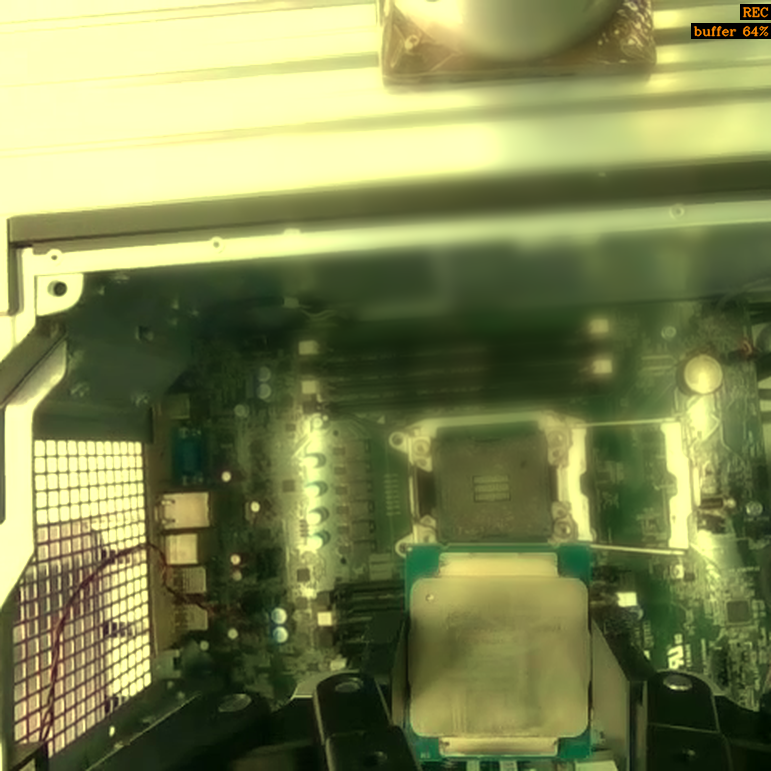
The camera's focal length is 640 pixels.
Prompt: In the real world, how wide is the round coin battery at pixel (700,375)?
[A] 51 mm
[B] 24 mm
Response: B

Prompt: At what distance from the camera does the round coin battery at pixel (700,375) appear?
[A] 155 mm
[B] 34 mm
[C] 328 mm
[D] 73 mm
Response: C

